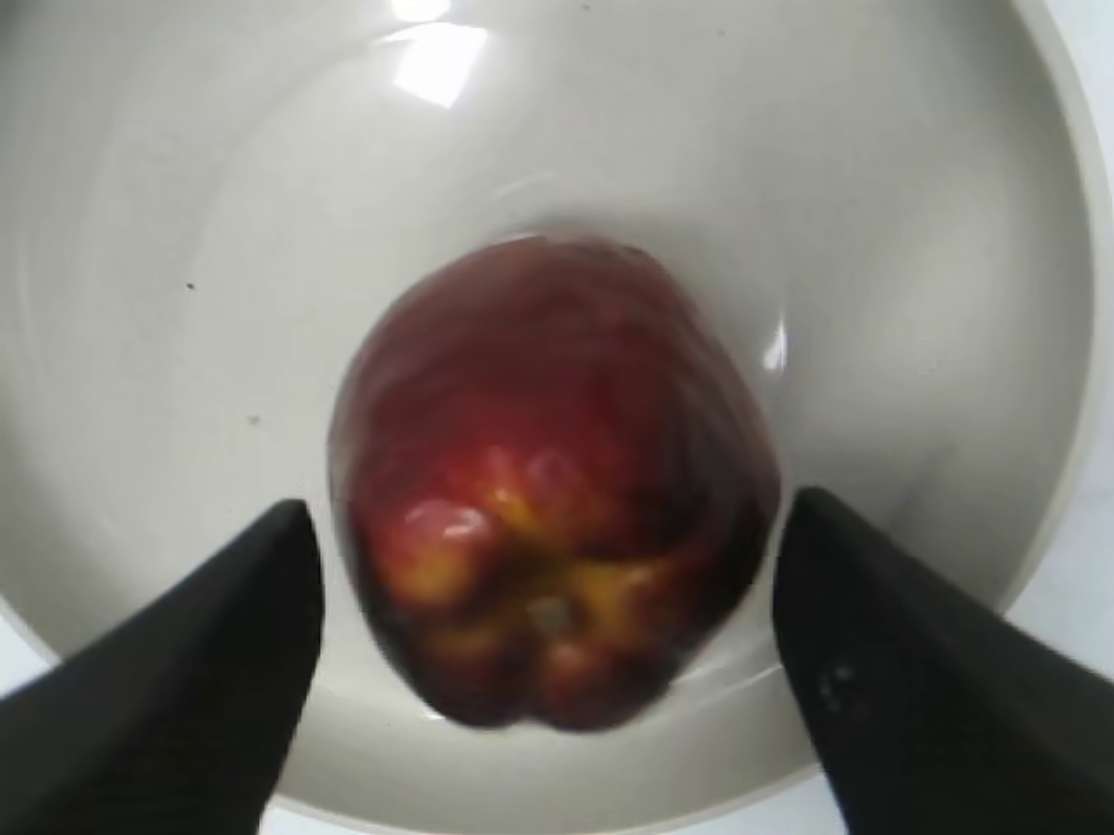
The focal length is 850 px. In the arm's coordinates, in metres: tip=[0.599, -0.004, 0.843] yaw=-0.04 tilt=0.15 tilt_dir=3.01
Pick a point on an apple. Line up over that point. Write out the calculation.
Apple: pixel (554, 479)
Going straight down, the gripper lands at: (552, 565)
Error right in the picture ≈ 0.003 m
Error up in the picture ≈ 0.027 m
Picture right, in the arm's axes = (cos(yaw), sin(yaw)) = (cos(-0.04), sin(-0.04)) = (0.999, -0.040)
Picture up, in the arm's axes = (-sin(yaw), cos(yaw)) = (0.040, 0.999)
Move = error right × picture right + error up × picture up = 0.003 × (0.999, -0.040) + 0.027 × (0.040, 0.999) = (0.004, 0.027) m
Target = tip + move = (0.599, -0.004) + (0.004, 0.027) = (0.603, 0.023) m
Length of the move = √(0.004² + 0.027²) = 0.027 m
Lined up to begin with (within 0.02 m)? 0.027 ≥ 0.02, so no
